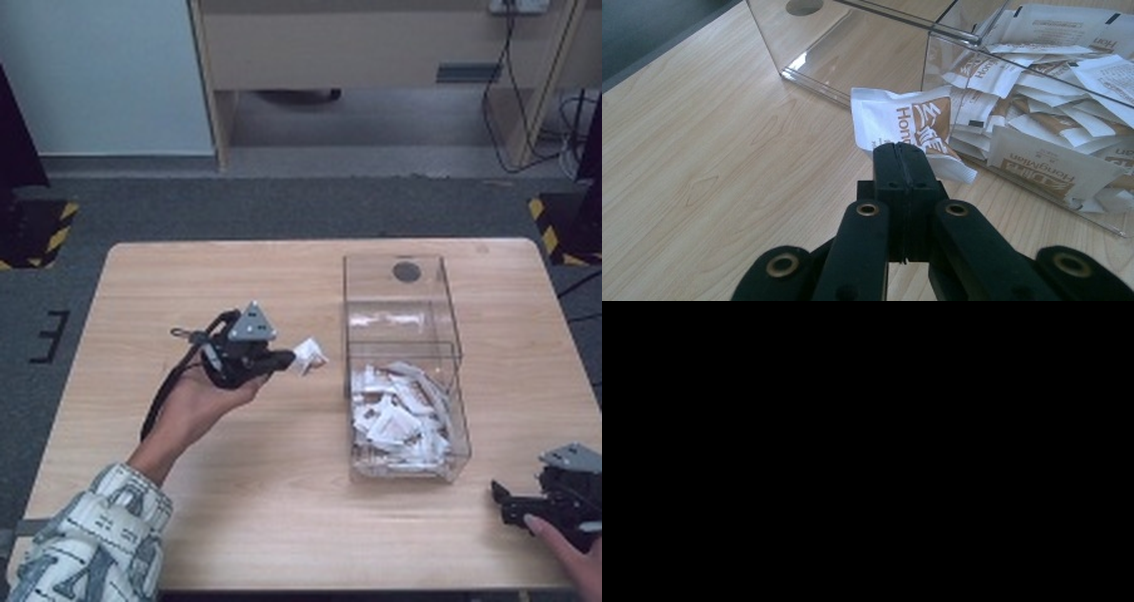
The box at (x=866, y=50) and the sachet at (x=903, y=122) are 20 cm apart.
Of the box at (x=866, y=50) and the sachet at (x=903, y=122), the shallower in depth is the sachet.
From the look of it, the surface at (x=756, y=196) is 21 cm from the camera.
In terms of distance to the camera, between the surface at (x=818, y=245) and the surface at (x=747, y=142) the larger belongs to the surface at (x=747, y=142).
Seen from the camera, the surface at (x=801, y=133) lies at a depth of 24 cm.
A straight line from the surface at (x=1093, y=137) to the surface at (x=696, y=174) would be 28 cm long.
